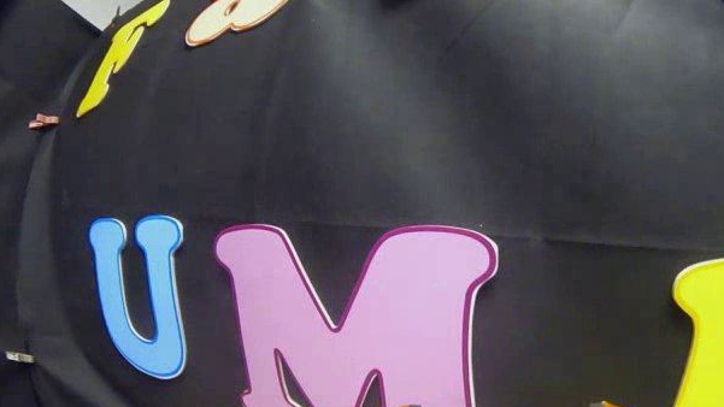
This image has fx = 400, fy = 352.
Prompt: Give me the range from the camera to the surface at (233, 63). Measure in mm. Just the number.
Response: 517

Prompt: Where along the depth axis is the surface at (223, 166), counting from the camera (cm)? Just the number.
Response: 48.8

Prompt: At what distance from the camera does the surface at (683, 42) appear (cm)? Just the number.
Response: 25.2

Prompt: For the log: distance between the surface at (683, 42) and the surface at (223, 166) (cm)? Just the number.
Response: 55.2

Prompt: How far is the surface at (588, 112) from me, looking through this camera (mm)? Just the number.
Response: 292

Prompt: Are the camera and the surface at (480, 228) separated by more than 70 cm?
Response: no

